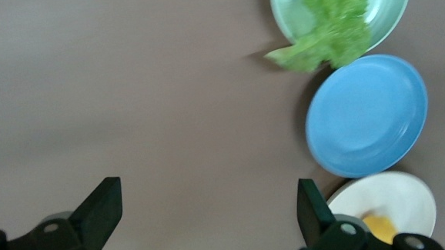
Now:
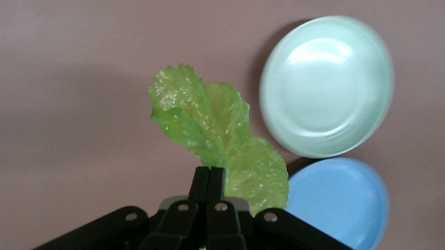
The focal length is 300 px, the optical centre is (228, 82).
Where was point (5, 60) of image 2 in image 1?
[30, 37]
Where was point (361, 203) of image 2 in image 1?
[397, 97]
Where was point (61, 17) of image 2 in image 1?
out of view
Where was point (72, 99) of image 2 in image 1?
[98, 58]
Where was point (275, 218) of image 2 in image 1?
on the gripper
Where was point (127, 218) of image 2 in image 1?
on the gripper
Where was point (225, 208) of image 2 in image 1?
on the gripper
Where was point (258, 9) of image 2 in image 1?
out of view
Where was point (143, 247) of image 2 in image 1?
on the gripper
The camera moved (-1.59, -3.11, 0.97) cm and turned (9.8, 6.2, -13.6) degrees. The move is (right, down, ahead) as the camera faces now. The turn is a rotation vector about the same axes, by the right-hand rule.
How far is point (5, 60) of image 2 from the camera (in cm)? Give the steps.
Match in image 1: (30, 37)
Lens distortion: small
Without the rotation = (30, 37) rotated by (-9.8, -6.2, 13.6) degrees = (-3, 35)
Disparity in y = 35 - 60 = -25 px
Pixels from centre = 35 - 82 = -47 px
Depth = (focal length * move down - pixels from centre * move ahead) / disparity = (300 * (-3.11) - (-47) * 0.97) / (-25) = (-933 - (-45.59)) / (-25) = -887.41 / (-25) = 35.5 cm
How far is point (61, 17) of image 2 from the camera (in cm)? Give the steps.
Match in image 1: out of view, so can't triangulate
Estimated depth ≈ 35.4 cm
